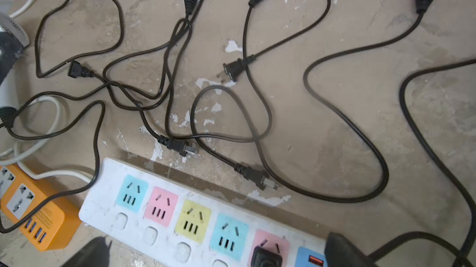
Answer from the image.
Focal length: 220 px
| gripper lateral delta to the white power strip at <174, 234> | left 1.8 in |
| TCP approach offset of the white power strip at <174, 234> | 4.1 in |
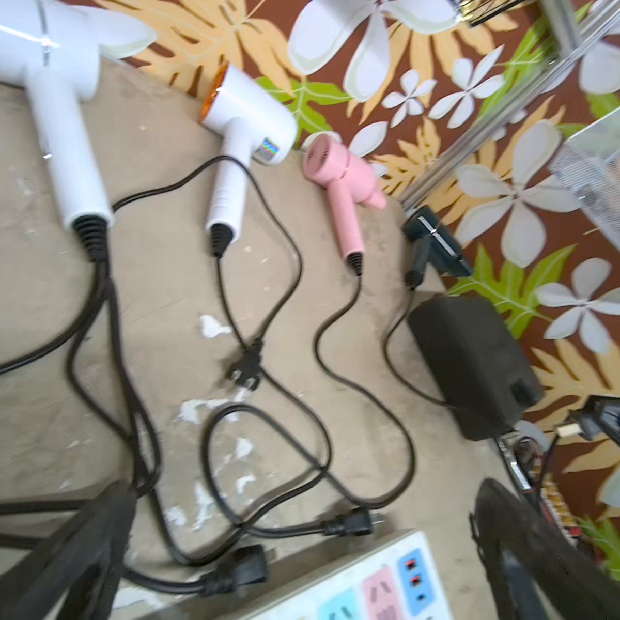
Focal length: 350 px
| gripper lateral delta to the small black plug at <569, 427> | right 7.7 in |
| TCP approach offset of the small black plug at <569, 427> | 5.2 in |
